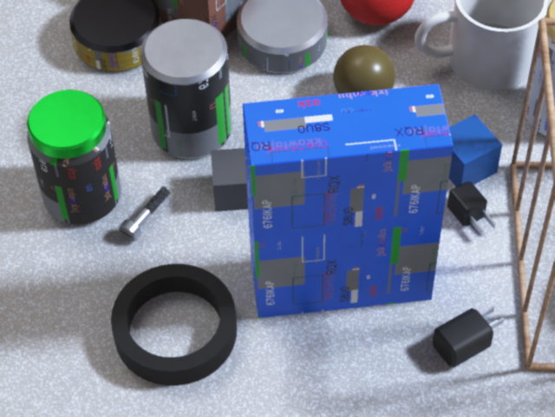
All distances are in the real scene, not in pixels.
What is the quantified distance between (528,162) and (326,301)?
20.2cm

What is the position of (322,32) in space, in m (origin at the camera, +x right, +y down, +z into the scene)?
(0.041, -0.163, 1.312)

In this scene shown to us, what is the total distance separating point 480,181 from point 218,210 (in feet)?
0.764

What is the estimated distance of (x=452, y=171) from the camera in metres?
1.240

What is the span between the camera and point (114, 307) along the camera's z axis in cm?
115.3

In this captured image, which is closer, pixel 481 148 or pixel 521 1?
pixel 481 148

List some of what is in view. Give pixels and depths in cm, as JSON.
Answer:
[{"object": "box", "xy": [346, 198], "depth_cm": 104.7}]

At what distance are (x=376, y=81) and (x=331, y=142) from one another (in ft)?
0.858

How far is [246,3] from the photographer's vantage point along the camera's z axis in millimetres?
1331

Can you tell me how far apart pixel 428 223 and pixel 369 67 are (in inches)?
8.74

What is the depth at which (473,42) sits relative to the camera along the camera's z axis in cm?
126.9

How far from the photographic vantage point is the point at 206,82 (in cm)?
118.8

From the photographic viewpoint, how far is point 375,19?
1327 mm

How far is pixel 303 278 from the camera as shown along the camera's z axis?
1130 mm

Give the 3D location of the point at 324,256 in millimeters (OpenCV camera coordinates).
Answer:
(37, 38, 1107)

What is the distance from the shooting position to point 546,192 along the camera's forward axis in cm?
124.2

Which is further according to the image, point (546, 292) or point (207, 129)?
point (207, 129)

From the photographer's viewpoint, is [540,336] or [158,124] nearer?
[540,336]
